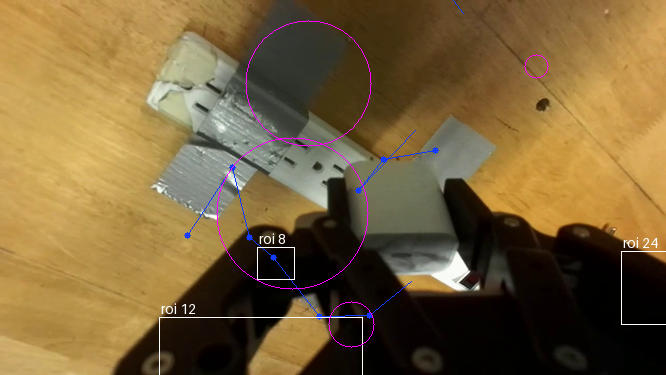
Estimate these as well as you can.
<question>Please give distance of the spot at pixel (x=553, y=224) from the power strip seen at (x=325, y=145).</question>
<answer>0.215 meters.</answer>
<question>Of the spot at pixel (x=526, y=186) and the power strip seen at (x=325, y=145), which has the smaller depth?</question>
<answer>The power strip seen at (x=325, y=145).</answer>
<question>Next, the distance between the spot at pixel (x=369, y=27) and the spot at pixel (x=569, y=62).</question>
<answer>0.139 meters.</answer>
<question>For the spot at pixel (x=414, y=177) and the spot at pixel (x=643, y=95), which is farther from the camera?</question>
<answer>The spot at pixel (x=643, y=95).</answer>
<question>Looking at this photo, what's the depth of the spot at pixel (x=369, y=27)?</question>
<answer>0.229 meters.</answer>
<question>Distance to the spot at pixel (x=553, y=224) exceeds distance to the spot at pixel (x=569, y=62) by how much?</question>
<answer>0.062 meters.</answer>
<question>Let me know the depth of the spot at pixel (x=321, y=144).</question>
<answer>0.229 meters.</answer>
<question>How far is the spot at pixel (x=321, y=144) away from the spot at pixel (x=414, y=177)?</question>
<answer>0.082 meters.</answer>
